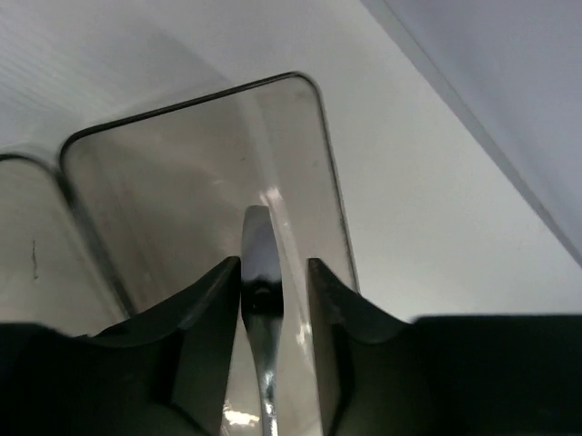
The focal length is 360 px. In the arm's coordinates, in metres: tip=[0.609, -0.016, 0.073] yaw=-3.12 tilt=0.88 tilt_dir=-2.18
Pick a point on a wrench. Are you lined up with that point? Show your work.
Wrench: at (261, 246)
Where the gripper would land if lowered vertically: (231, 243)
Offset right in the image: about -0.016 m (as if seen from straight overhead; perspective puts the point's pixel right of the landing spot)
Offset up in the image: about 0.014 m
Image right, in the arm's axes = (cos(yaw), sin(yaw)) = (cos(-3.12), sin(-3.12)) = (-1.000, -0.022)
Image up, in the arm's axes = (-sin(yaw), cos(yaw)) = (0.022, -1.000)
Move = offset right * image right + offset up * image up = -0.016 * (-1.000, -0.022) + 0.014 * (0.022, -1.000) = (0.016, -0.014) m
New position = tip + move = (0.609, -0.016) + (0.016, -0.014) = (0.625, -0.030) m
Distance to move = sqrt(0.016^2 + (-0.014)^2) = 0.021 m
Lined up (within 0.02 m)? 0.021 >= 0.02, so no
